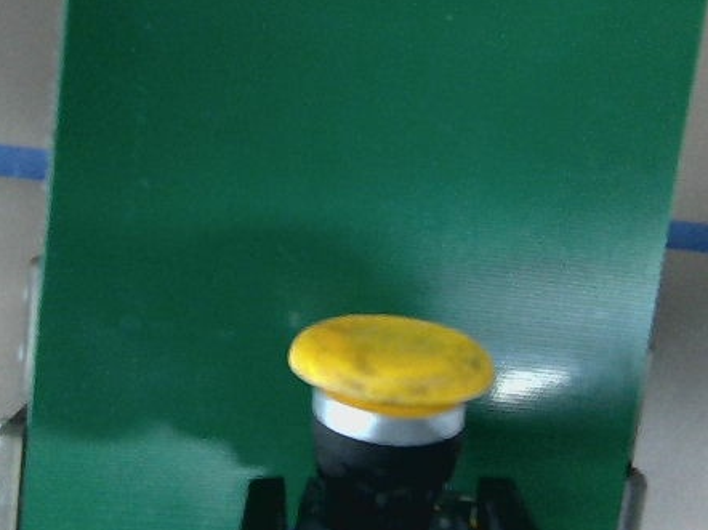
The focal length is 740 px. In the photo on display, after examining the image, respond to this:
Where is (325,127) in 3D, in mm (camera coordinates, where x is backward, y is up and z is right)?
(-170, 32, -6)

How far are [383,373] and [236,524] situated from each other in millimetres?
76

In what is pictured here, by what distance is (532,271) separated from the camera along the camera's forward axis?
0.593ft

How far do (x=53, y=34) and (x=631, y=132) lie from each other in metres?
0.174

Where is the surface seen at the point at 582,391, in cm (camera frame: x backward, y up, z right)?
(-18.7, -3.1, 5.7)

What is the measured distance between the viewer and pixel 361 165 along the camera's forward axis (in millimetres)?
173

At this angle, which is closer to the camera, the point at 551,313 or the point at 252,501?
the point at 252,501

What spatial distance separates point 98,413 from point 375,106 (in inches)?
3.83

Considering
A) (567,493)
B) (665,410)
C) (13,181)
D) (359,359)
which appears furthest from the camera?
(665,410)

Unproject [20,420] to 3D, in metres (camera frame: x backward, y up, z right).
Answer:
(-0.179, -0.038, -0.081)

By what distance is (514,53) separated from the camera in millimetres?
173

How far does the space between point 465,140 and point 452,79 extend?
14 mm

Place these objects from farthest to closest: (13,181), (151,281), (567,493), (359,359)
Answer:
(13,181) → (567,493) → (151,281) → (359,359)

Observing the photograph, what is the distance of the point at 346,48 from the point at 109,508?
12.3cm

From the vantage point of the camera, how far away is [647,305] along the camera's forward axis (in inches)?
7.29

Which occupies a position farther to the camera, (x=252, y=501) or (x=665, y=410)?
(x=665, y=410)

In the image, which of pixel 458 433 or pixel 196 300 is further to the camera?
pixel 196 300

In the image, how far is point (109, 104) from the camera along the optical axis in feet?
0.537

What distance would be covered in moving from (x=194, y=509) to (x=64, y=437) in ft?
0.117

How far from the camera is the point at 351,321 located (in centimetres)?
14.8

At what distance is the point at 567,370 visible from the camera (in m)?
0.186

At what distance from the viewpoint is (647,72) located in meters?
0.177

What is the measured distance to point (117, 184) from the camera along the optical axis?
16.7 centimetres
